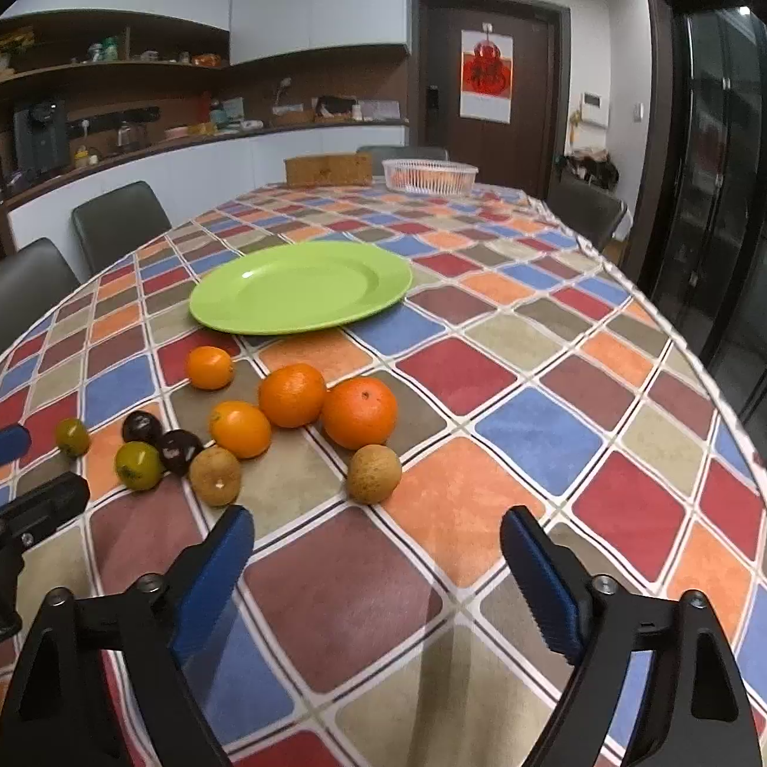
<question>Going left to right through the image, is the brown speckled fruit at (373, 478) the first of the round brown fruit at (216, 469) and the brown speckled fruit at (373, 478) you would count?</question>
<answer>no</answer>
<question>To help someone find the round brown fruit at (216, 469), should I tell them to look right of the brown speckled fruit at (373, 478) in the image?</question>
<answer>no</answer>
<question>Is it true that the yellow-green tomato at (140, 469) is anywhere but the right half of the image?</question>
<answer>yes</answer>
